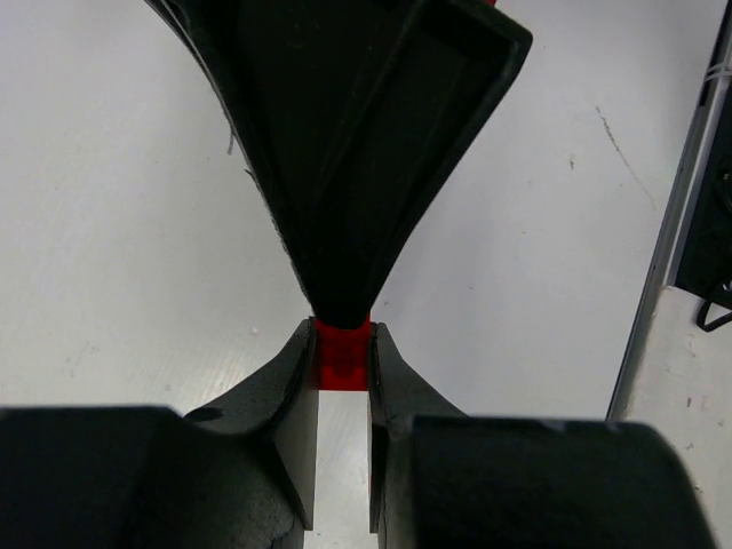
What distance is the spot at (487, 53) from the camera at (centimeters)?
Estimated at 8.9 cm.

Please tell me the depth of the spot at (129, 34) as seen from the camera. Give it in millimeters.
Estimated at 341 mm.

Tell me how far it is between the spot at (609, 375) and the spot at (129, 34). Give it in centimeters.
About 45.9 cm.

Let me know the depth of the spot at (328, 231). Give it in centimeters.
That's 10.6 cm.

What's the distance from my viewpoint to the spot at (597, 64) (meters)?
Roughly 0.380 m from the viewpoint.

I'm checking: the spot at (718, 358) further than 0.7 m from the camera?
no

